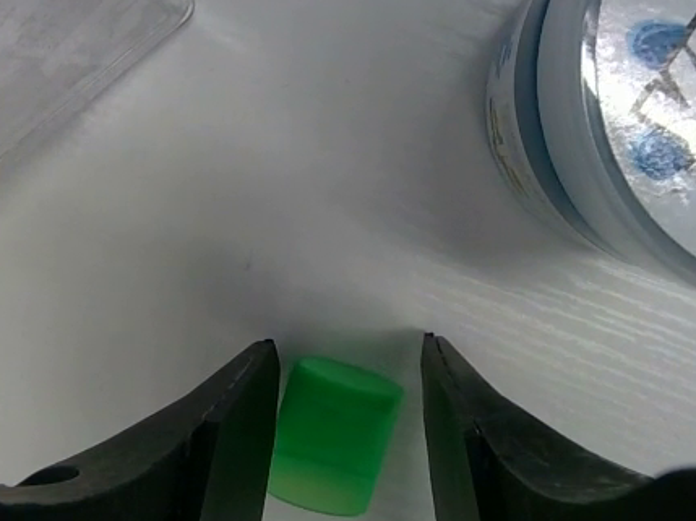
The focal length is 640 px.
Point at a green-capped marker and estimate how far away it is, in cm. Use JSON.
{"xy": [338, 416], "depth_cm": 14.2}
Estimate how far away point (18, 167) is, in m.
0.147
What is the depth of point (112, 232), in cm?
14.9
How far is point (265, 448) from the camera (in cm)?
12.6
